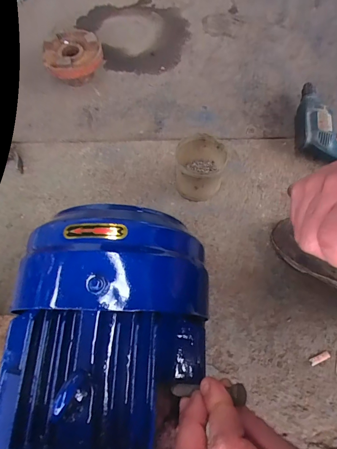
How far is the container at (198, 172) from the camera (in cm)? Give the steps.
Edge pixels: (201, 133), (201, 201)
Physical size ≈ 14.9 cm
Size in pixels = 201 - 133 = 68 px
Focal length ≈ 310 px
Depth = focal length * physical size / size in pixels = 310 * 14.9 / 68 = 67.9 cm
